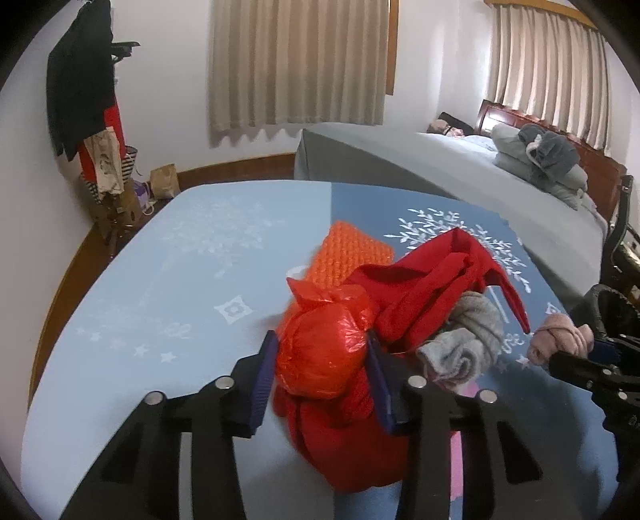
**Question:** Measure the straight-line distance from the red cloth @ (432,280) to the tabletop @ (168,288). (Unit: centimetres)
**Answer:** 22.1 centimetres.

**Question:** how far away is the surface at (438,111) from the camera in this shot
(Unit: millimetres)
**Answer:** 2228 millimetres.

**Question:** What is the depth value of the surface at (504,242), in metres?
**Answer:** 0.296 metres.

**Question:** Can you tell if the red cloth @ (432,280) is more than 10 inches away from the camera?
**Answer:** Nope.

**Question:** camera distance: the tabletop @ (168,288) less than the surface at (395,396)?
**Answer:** Nope.

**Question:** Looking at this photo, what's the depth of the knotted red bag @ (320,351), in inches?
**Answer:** 4.1 inches.

